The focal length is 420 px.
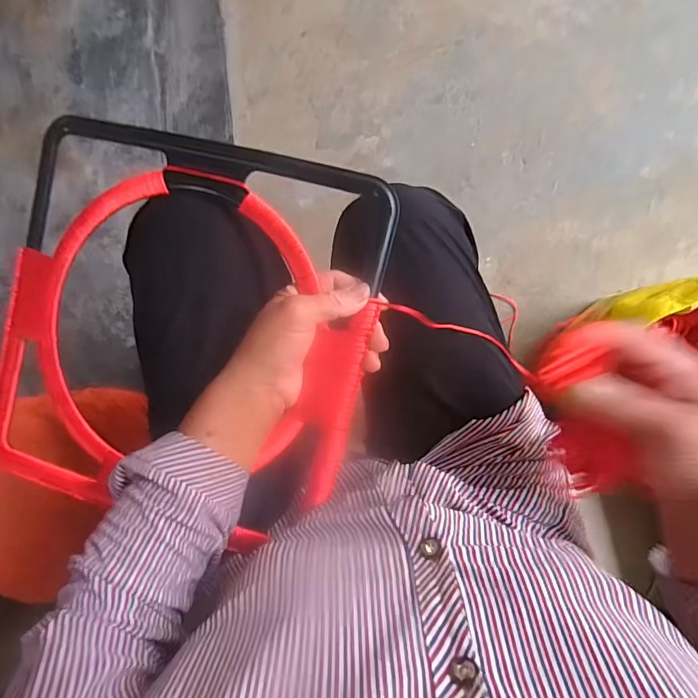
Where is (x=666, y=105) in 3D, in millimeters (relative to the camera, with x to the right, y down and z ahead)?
(539, -413, 756)

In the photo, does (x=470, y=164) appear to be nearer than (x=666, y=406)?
No

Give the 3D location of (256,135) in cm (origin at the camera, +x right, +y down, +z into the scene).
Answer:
(-17.4, -39.7, 80.4)

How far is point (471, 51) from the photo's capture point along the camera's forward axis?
0.788 meters

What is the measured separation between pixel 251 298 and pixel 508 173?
2.010ft

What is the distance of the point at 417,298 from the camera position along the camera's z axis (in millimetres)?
426

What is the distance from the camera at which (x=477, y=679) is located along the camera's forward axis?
0.701 ft

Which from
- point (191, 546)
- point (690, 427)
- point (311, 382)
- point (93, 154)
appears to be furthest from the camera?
point (93, 154)

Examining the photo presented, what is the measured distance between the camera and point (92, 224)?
0.367 metres

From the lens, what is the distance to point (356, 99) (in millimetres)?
781

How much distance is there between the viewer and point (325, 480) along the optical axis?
1.145 ft

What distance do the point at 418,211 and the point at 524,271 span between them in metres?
0.417

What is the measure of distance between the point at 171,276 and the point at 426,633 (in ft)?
1.030

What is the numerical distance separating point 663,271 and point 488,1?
56.4 centimetres

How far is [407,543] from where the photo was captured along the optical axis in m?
0.296

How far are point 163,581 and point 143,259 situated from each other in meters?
0.259

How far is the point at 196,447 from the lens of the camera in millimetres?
307

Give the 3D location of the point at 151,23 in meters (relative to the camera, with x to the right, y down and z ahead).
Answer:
(-0.401, -0.656, 0.874)

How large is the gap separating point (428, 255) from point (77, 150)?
823mm

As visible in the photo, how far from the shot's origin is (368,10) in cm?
78.9

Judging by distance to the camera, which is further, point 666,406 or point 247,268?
point 247,268

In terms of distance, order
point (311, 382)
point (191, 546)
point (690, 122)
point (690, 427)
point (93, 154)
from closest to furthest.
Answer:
point (690, 427) → point (191, 546) → point (311, 382) → point (690, 122) → point (93, 154)

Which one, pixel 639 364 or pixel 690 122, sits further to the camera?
pixel 690 122
